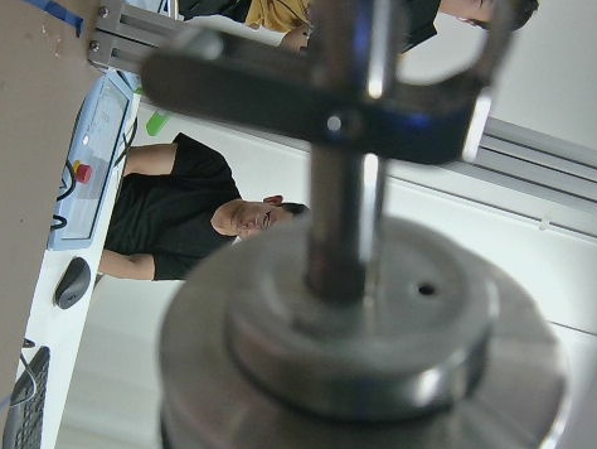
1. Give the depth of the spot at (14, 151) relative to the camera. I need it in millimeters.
Around 466mm.
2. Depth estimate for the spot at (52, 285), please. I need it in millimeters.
Around 1014mm.
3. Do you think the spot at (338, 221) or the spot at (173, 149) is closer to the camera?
The spot at (338, 221).
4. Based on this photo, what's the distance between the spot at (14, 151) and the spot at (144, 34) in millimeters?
Around 171mm.
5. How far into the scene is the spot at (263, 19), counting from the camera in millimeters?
Around 1667mm.
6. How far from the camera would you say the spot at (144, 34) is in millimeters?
Around 550mm.
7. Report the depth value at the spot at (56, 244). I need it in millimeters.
Around 861mm.
